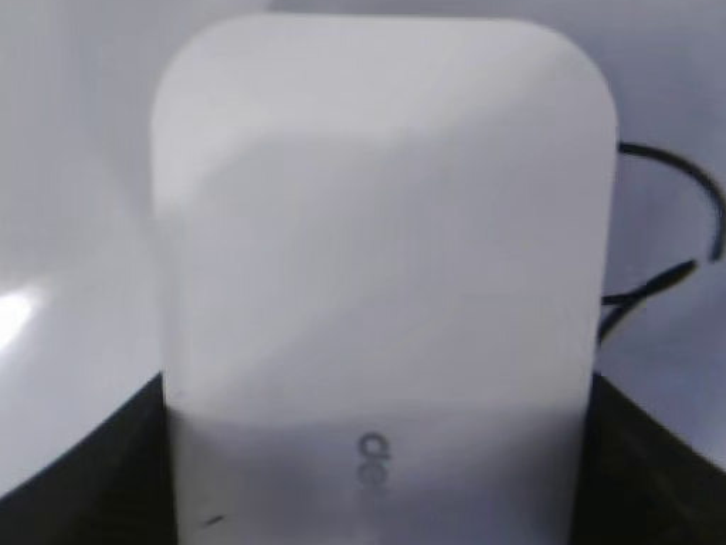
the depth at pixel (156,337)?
15.2 cm
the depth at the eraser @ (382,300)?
9.3 cm
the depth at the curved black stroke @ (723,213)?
14.4 cm
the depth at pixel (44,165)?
13.9 cm
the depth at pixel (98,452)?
8.9 cm
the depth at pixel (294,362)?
9.6 cm
